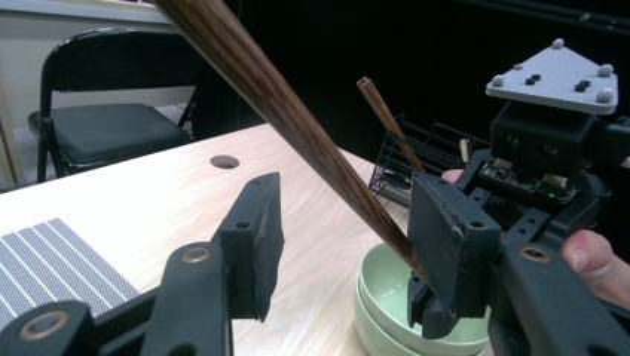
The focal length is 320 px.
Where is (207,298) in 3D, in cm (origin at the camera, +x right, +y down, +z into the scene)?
(-1.9, 2.2, 5.7)

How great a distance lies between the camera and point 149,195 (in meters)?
0.44

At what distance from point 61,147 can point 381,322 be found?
101.6cm

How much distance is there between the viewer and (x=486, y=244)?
71 mm

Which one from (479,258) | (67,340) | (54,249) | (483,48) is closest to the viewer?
(67,340)

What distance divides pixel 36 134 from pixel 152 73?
0.40 metres

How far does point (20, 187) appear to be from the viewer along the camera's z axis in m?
1.27

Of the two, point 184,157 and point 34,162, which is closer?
point 184,157

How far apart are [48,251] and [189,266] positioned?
14.16 inches

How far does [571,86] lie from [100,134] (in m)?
1.15

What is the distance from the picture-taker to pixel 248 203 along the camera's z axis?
8.3 cm

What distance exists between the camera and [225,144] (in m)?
0.62

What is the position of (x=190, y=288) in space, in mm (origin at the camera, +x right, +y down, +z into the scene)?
(-23, 21, 60)

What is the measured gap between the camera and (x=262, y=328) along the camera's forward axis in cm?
30.3

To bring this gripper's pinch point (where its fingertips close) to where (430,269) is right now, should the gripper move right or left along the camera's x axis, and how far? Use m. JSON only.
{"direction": "right", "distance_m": 0.023}

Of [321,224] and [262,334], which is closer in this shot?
[262,334]

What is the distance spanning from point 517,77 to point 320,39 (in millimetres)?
1185

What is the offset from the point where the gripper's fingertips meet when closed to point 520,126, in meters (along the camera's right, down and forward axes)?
(0.100, -0.035, 0.057)

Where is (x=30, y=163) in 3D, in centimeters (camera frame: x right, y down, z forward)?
(-118.5, -5.7, 132.6)

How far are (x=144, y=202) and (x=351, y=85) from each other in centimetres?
96.5

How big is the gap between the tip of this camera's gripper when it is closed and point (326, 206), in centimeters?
39.7

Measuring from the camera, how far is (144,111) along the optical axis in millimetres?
1200

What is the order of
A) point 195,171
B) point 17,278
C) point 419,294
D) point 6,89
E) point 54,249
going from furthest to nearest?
point 6,89 > point 195,171 > point 54,249 > point 17,278 > point 419,294

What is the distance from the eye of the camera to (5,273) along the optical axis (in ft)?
0.97

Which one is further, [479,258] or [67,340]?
[479,258]

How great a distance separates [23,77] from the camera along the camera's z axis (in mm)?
1192

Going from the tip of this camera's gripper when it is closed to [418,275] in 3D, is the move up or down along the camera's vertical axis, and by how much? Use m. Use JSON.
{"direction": "down", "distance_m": 0.036}
